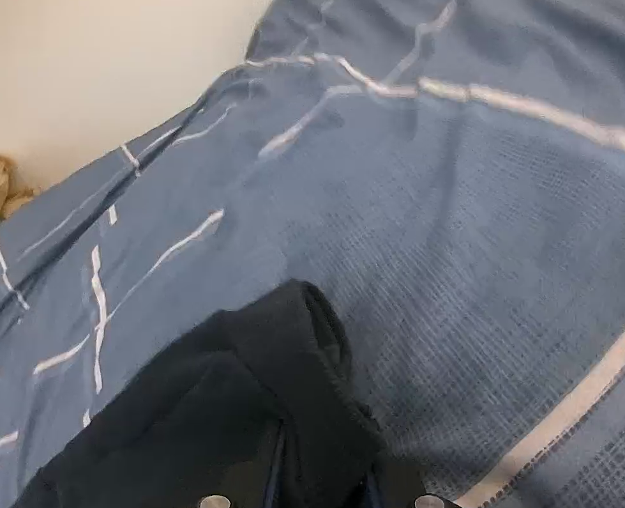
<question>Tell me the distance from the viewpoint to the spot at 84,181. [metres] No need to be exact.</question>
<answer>0.72 metres.</answer>
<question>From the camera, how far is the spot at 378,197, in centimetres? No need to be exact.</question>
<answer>Approximately 19 centimetres.</answer>
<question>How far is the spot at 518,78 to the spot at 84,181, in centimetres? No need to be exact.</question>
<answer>About 79 centimetres apart.</answer>
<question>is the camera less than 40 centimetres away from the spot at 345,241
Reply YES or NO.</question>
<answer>YES</answer>
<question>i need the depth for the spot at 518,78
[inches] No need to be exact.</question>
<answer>Around 7 inches.</answer>
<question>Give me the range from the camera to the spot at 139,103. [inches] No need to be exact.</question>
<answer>The spot at 139,103 sits about 35 inches away.</answer>
